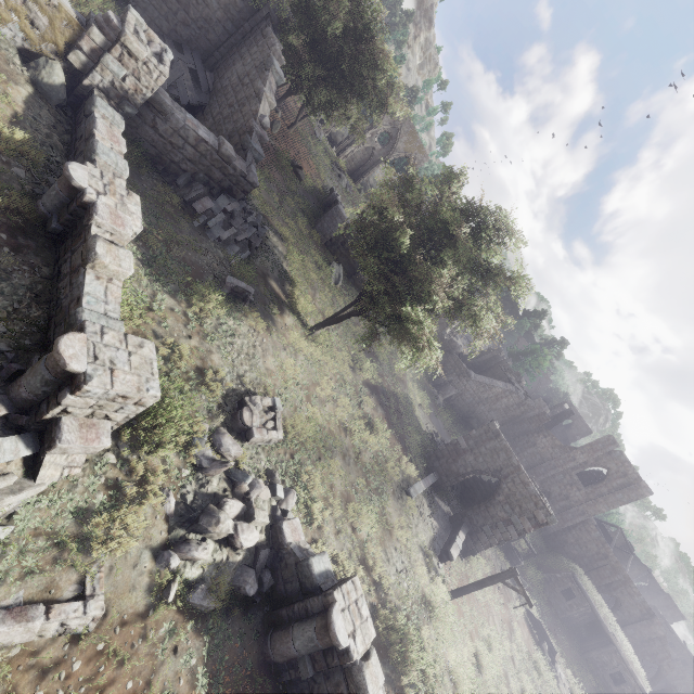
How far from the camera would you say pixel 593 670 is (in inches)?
1011

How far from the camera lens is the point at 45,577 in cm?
534

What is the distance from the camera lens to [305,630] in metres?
7.46

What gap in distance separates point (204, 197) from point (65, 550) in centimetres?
1215

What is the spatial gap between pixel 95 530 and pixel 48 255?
5.98 metres

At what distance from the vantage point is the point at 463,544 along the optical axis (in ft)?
66.5

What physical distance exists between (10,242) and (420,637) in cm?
1610

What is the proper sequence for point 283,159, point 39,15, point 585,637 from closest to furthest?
point 39,15, point 283,159, point 585,637

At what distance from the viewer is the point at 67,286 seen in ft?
23.4

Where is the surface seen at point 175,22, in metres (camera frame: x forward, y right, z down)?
(16.47, -8.16, -15.41)

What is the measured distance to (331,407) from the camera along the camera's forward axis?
51.4 ft

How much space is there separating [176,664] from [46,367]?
18.6 feet

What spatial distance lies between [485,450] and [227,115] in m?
22.2

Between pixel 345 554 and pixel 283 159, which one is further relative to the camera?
pixel 283 159

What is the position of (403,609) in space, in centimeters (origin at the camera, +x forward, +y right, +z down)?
(1202, 197, 911)

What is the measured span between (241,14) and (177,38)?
11.0 ft

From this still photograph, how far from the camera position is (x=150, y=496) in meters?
7.00

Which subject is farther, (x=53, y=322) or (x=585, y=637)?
(x=585, y=637)

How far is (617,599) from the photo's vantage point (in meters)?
32.4

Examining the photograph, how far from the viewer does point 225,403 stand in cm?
1011

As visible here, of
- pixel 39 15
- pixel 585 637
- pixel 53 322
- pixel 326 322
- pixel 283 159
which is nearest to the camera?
pixel 53 322

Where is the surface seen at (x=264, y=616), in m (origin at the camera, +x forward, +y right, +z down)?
(8.12, -1.94, 6.30)

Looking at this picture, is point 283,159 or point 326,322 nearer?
point 326,322
